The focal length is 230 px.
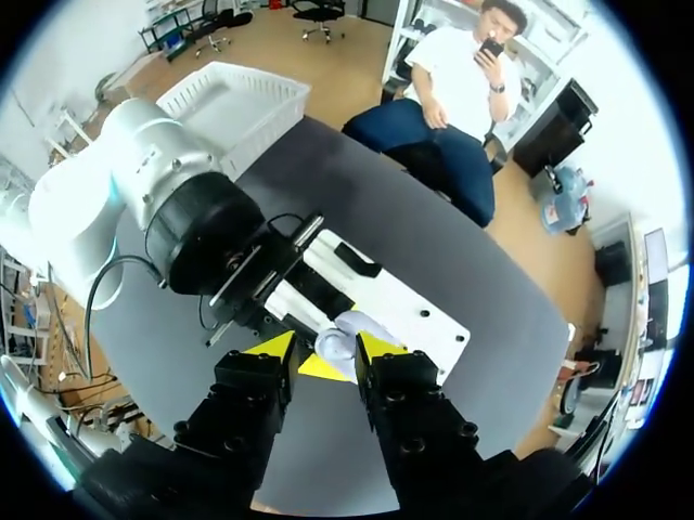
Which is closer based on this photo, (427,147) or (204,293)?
(204,293)

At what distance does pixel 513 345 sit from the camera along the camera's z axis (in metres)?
0.32

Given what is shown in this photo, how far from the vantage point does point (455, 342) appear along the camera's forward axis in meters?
0.31

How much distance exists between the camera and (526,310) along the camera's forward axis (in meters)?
0.34

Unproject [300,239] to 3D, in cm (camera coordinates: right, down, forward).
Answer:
(-2.5, -0.9, 17.0)

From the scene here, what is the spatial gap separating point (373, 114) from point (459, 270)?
2.160ft

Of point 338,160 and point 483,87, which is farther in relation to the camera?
point 483,87

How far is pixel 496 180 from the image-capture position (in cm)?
134.2

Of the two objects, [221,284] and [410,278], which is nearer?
[221,284]

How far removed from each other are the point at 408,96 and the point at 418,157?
12.25 inches

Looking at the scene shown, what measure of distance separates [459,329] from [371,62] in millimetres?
2443

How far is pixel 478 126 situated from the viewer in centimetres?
73.6

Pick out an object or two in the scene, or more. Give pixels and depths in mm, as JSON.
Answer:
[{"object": "case", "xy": [344, 336], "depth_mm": 143}]

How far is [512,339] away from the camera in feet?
1.04

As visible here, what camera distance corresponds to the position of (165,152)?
0.13 m

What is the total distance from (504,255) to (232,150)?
0.52 meters

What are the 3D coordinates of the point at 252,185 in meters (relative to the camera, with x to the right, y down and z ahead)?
(-0.142, -0.116, 0.369)

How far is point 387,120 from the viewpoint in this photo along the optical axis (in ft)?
2.35
